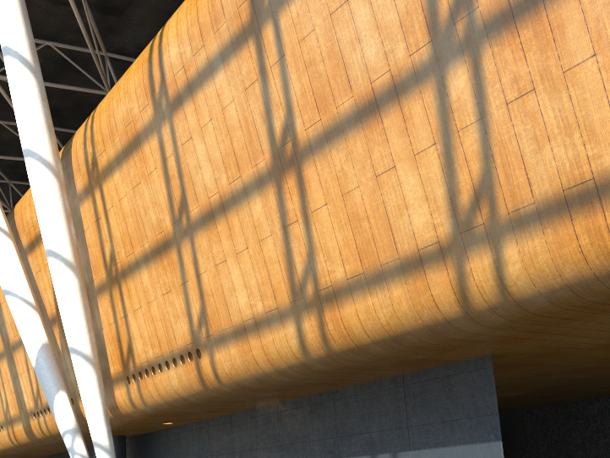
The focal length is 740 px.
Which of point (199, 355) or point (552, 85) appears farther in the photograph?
point (199, 355)

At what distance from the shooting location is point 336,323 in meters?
8.43

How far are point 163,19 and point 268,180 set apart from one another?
20.2m

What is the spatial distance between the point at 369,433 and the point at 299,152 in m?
4.33

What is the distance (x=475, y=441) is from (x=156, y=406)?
19.8 ft

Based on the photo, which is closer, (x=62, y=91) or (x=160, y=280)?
(x=160, y=280)

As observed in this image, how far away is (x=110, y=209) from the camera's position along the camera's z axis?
1269cm

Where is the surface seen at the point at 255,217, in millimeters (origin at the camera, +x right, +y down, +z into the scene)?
(-610, -132, 9448)

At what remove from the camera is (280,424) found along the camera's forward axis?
12388mm

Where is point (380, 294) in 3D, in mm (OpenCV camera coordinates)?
(793, 683, 7801)

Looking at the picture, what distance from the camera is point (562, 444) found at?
19.6 metres

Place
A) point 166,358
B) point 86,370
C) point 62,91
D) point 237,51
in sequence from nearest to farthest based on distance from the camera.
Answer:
point 237,51
point 166,358
point 86,370
point 62,91

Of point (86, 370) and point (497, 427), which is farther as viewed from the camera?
point (86, 370)

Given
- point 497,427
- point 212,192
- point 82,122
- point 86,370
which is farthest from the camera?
point 82,122

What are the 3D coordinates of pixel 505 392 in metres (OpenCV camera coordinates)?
(3.84, 3.10, 13.81)

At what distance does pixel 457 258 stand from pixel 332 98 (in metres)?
2.29

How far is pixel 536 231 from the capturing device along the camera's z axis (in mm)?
6231

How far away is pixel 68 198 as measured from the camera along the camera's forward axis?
13.5 meters

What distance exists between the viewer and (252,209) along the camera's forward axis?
31.1ft

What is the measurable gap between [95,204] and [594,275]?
930cm

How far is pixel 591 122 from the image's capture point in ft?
18.9

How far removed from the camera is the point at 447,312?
283 inches

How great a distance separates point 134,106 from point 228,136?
2488 millimetres
